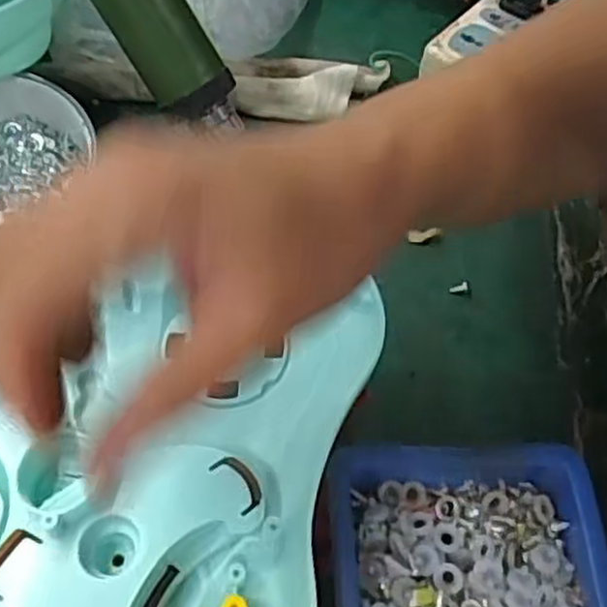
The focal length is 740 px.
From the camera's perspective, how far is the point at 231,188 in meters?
0.194

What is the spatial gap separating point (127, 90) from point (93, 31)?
42mm

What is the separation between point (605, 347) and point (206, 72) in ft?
0.783

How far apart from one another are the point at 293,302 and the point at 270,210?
0.026m

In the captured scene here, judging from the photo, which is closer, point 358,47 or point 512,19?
point 512,19

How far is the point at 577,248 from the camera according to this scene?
40.1 centimetres

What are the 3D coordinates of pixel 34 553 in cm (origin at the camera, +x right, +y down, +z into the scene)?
(-9.3, 8.6, 26.7)

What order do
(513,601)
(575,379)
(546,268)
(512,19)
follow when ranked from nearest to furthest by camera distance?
(513,601)
(575,379)
(546,268)
(512,19)

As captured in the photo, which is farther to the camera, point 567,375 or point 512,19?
point 512,19

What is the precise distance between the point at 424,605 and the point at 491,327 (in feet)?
0.515

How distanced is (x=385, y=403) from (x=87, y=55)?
254 millimetres

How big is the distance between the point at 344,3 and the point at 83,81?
0.184m

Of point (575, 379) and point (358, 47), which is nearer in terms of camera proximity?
point (575, 379)

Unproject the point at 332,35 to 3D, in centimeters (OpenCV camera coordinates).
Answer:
(2.0, -18.0, 48.3)

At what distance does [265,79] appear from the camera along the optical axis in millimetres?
438

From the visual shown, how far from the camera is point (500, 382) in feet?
1.181

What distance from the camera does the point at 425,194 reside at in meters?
0.222

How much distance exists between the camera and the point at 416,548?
10.56 inches

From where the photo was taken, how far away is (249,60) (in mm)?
442

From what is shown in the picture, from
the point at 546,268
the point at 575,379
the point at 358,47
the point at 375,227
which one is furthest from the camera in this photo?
the point at 358,47

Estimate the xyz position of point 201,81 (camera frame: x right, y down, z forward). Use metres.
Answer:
(-0.052, -0.112, 0.366)

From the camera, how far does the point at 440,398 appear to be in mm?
354

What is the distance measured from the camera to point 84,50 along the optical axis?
1.337 ft
